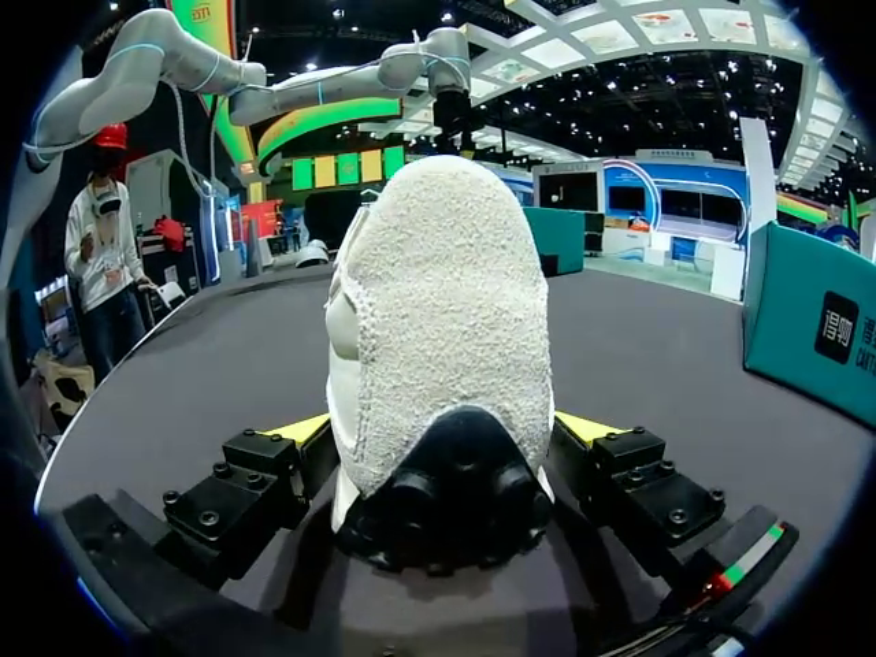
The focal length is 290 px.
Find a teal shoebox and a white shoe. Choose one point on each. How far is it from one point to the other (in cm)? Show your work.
Teal shoebox: at (557, 229), depth: about 54.1 cm
White shoe: at (435, 308), depth: about 7.2 cm
Offset in the image plane: about 29.7 cm
Depth offset = 54.1 - 7.2 = 46.9 cm
Distance = sqrt(offset in the image plane^2 + depth offset^2) = sqrt(29.7^2 + 46.9^2) = 55.5 cm
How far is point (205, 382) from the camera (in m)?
0.198
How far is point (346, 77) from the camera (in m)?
0.464
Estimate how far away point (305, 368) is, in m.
0.231
